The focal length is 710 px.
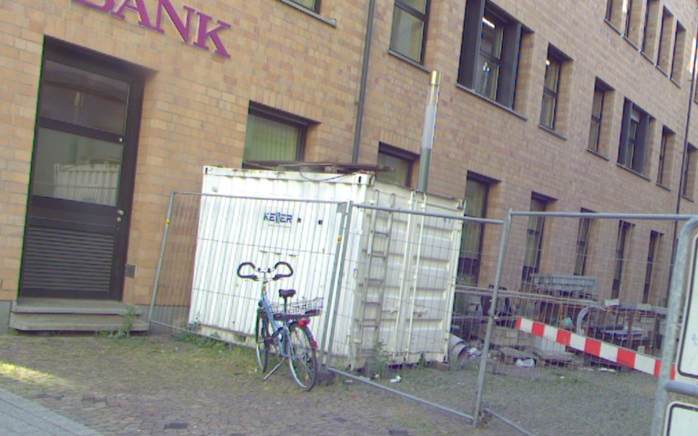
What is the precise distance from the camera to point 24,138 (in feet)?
31.2

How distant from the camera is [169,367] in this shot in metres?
8.38

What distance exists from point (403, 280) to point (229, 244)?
247cm

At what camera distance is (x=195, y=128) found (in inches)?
437

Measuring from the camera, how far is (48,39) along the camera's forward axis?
9.71m

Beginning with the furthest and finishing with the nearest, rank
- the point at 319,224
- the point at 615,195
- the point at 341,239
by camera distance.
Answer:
1. the point at 615,195
2. the point at 319,224
3. the point at 341,239

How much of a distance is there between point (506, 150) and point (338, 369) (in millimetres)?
10361

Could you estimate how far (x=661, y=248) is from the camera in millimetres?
25695

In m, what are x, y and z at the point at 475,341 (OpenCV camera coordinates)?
(2.50, 2.36, 13.83)

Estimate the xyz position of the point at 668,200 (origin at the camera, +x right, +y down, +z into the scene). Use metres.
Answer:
(12.04, -0.72, 25.56)

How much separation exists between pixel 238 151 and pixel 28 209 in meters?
3.01

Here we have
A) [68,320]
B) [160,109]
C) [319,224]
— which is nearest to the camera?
[319,224]

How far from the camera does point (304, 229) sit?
30.3ft

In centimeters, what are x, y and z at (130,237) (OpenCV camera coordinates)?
(-302, 30, 1082)

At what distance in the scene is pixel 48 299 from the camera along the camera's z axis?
10.1 m

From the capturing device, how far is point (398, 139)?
14.2 meters

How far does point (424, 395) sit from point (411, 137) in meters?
7.61

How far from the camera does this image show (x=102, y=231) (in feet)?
34.8

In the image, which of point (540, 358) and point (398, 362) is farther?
point (540, 358)

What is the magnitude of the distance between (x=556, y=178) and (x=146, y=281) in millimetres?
12158

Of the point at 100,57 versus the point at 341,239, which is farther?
the point at 100,57

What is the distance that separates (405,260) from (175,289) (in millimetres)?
3580

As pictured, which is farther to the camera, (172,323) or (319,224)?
(172,323)
